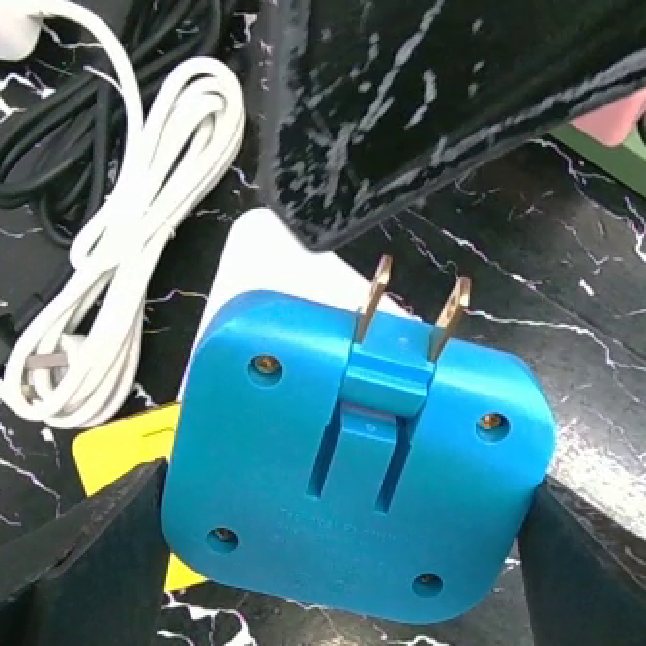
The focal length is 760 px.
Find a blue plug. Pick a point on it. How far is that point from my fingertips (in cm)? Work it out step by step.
Where the fingertips would meet: pixel (352, 484), depth ≈ 14.9 cm
Blue plug: pixel (356, 447), depth ≈ 12.8 cm
Ahead = object depth - fingertip depth = 12.8 - 14.9 = -2.1 cm
Right of the fingertips ≈ 0.1 cm
Down from the fingertips ≈ -0.9 cm
Distance = √(ahead² + right² + down²) = √((-2.1)² + 0.1² + (-0.9)²) = 2.3 cm
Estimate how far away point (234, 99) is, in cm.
33.3
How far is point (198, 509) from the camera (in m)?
0.135
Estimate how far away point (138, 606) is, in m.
0.116
